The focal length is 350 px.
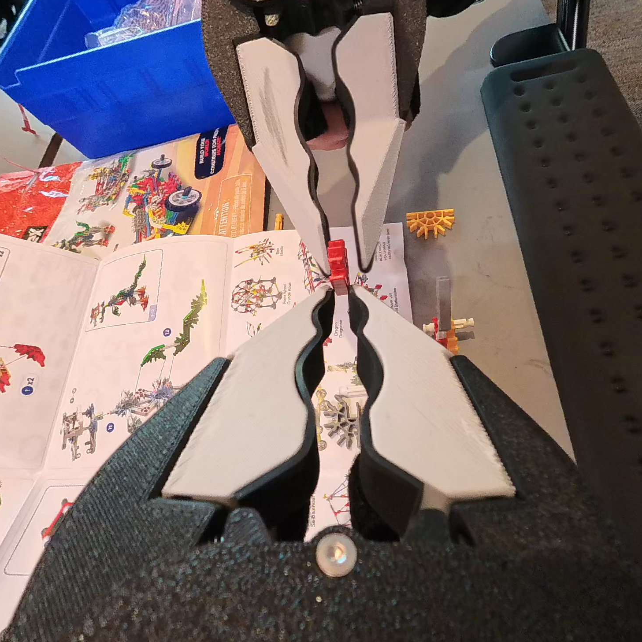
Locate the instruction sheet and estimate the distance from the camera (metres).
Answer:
[58, 339], 0.315 metres

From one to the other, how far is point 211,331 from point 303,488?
226mm

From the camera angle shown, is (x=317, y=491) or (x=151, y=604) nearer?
(x=151, y=604)

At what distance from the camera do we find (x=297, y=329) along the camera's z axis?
10.7cm

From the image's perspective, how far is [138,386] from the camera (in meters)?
0.282

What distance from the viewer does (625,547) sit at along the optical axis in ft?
0.533

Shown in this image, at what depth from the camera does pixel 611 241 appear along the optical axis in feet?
0.728

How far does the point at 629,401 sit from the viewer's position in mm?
184

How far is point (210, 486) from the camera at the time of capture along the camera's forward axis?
0.214 feet

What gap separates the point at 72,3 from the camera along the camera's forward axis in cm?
46.0

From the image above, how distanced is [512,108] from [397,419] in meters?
0.329

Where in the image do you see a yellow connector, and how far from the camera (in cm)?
[430, 221], 28.3 cm

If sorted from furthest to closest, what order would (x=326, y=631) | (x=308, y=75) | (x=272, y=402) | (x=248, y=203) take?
(x=248, y=203), (x=308, y=75), (x=272, y=402), (x=326, y=631)

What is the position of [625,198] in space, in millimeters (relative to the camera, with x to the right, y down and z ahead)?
(209, -84, 231)

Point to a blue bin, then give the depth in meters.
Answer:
(122, 88), 0.358 meters

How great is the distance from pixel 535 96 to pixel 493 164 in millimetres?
63

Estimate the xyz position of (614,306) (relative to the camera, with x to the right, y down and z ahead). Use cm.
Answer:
(18.0, -0.9, 20.5)

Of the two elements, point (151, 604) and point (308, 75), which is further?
point (308, 75)

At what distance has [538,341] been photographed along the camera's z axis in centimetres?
22.9

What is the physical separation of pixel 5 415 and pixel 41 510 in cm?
7.7
